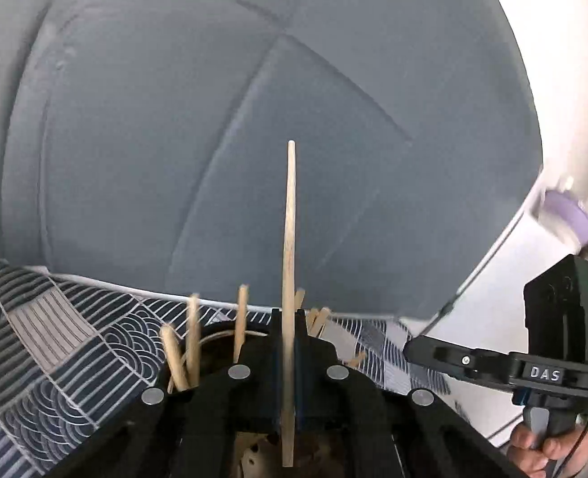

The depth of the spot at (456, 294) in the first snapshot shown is 30 inches.
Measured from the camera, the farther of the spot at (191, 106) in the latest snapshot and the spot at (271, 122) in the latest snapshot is the spot at (271, 122) in the latest snapshot.
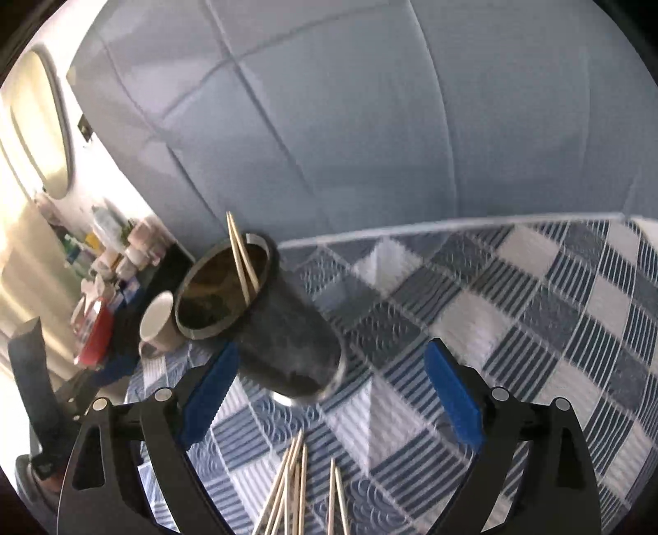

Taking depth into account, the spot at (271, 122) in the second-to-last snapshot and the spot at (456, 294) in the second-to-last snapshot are 31 inches apart.
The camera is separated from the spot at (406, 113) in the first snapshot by 10 inches.
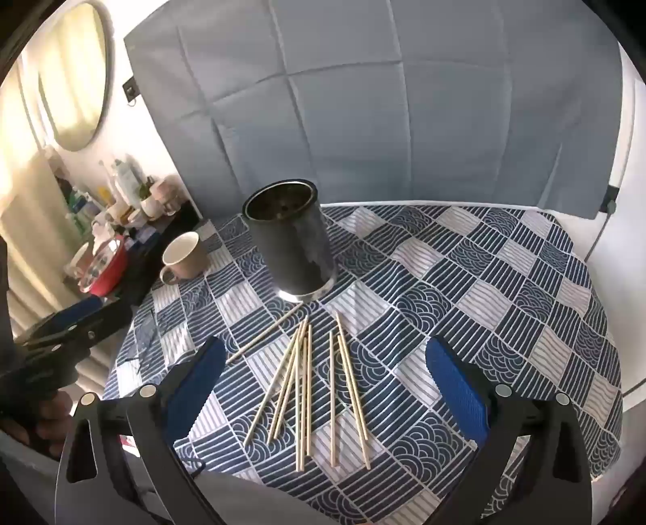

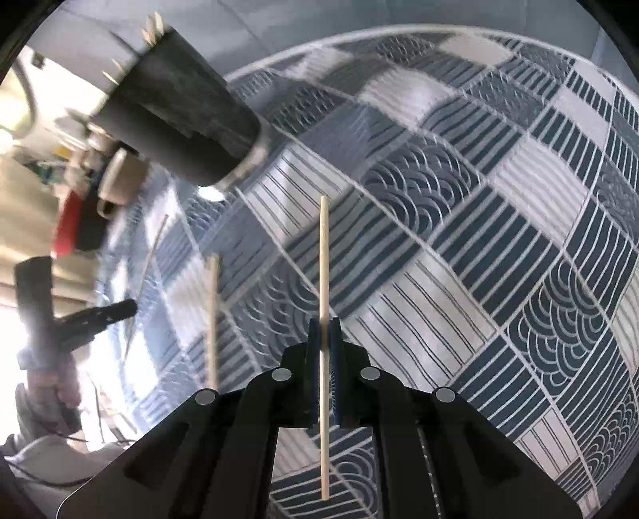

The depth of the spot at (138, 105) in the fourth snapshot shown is 5 inches.
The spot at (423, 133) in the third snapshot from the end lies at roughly 10 inches from the camera.
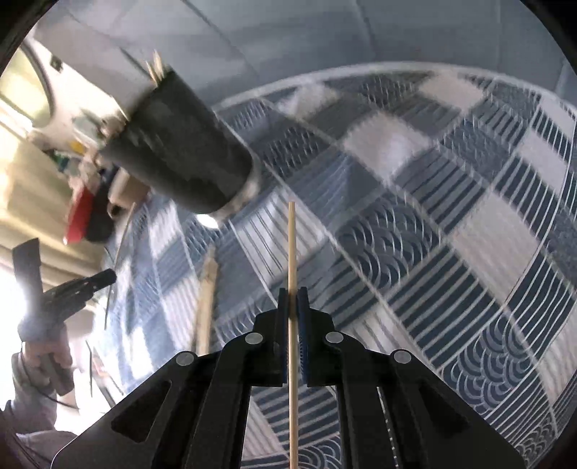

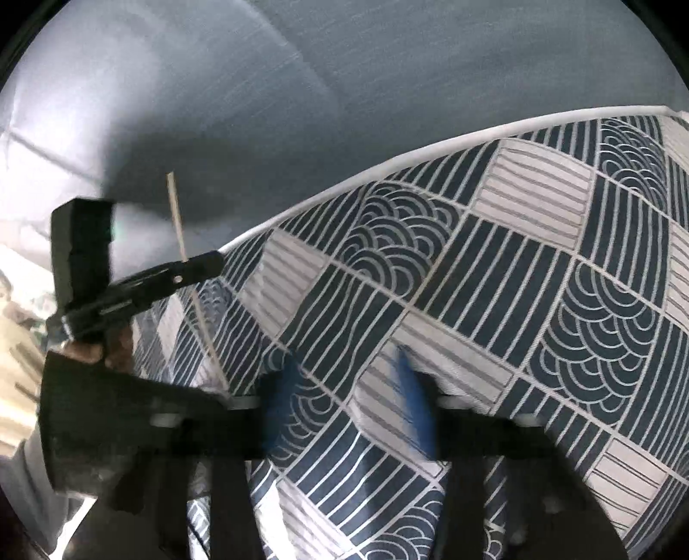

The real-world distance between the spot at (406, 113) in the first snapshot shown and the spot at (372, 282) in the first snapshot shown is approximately 12 inches.
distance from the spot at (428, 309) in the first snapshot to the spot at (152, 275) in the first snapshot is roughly 28 inches
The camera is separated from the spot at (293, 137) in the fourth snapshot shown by 9 inches.
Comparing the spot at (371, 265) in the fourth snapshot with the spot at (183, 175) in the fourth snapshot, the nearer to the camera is the spot at (371, 265) in the fourth snapshot.
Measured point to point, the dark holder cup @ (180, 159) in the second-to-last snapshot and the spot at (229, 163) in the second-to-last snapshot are 2 inches apart.
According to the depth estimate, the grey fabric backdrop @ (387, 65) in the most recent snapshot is 4 inches from the camera.
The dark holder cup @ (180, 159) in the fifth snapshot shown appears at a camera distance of 7 inches.
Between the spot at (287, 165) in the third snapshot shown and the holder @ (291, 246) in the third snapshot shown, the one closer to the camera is the holder @ (291, 246) in the third snapshot shown.
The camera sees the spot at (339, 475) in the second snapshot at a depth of 8 inches.
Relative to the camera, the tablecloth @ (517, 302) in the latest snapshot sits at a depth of 5 inches.
